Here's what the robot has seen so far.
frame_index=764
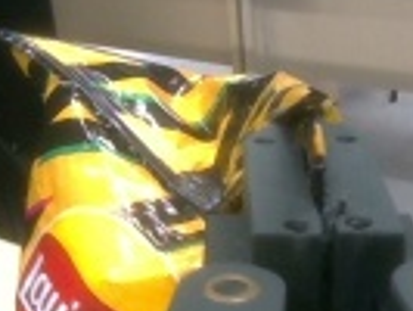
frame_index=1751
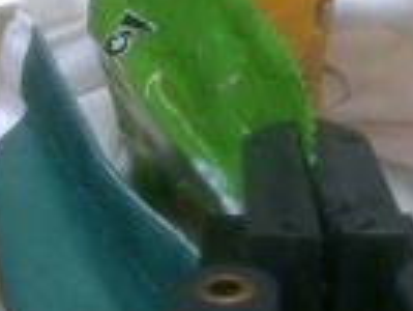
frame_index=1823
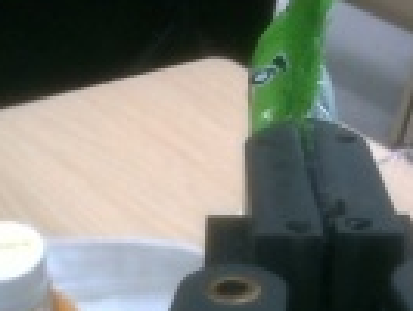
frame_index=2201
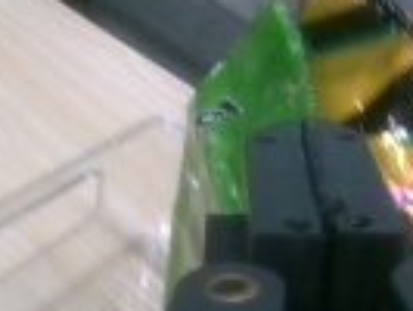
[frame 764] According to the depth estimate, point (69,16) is 2.0 m from the camera.
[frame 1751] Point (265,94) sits 0.1 m from the camera.
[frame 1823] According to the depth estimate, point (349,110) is 2.1 m from the camera.
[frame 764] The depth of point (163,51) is 1.9 m.
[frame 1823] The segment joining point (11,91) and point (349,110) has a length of 1.1 m.
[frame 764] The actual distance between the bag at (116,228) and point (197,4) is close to 1.6 m.
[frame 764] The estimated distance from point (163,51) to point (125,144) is 1.7 m.
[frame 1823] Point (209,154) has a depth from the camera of 0.6 m.
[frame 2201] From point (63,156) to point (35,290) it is 0.1 m.
